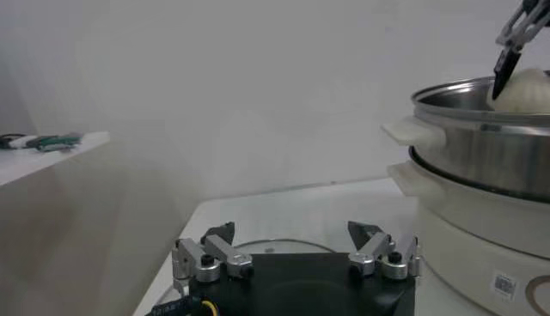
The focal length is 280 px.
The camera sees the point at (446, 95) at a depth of 41 centimetres.
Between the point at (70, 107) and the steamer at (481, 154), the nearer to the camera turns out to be the steamer at (481, 154).
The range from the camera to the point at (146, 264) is 75 centimetres.
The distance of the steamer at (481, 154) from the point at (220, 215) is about 48 centimetres.
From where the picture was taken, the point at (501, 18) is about 55 centimetres away.
